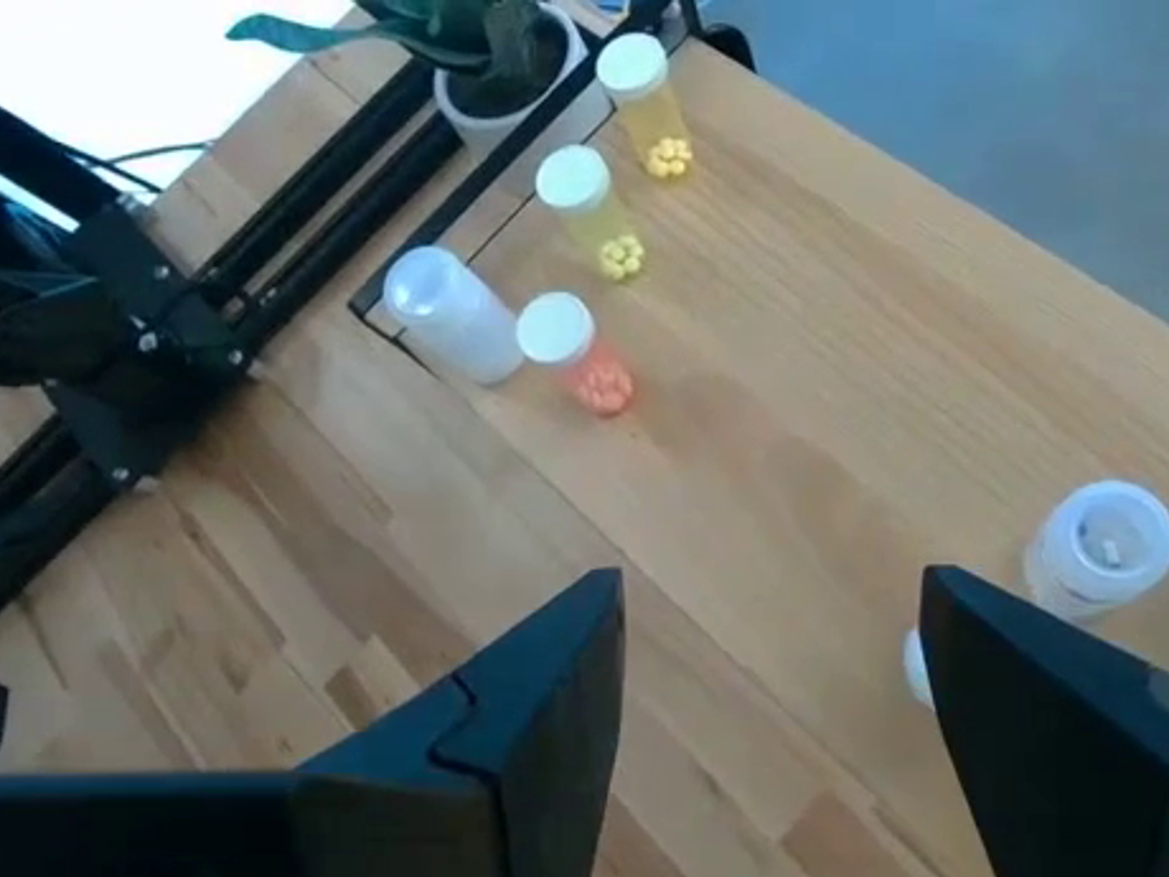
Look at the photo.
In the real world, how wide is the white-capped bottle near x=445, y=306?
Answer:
3.4 cm
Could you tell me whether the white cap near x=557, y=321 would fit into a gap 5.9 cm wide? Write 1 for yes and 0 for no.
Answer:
1
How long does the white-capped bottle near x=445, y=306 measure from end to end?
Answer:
6.4 cm
